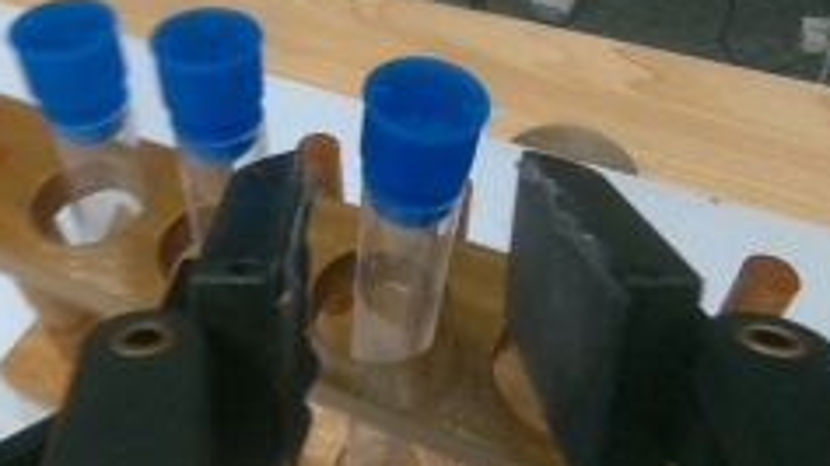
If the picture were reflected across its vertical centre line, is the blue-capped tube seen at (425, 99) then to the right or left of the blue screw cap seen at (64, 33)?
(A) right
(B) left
(B)
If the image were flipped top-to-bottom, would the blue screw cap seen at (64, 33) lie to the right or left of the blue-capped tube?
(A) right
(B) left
(B)
